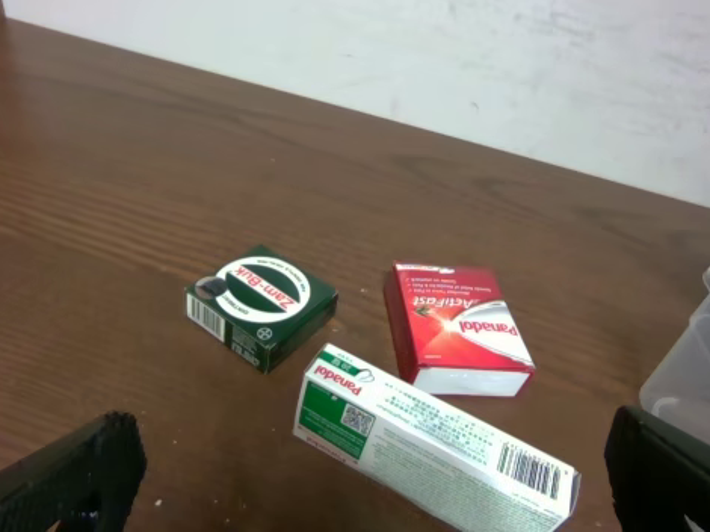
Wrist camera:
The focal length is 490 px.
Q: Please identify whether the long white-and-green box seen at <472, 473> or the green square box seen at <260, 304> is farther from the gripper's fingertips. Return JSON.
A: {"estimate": "green square box"}
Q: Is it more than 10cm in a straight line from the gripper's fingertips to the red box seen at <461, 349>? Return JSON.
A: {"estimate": true}
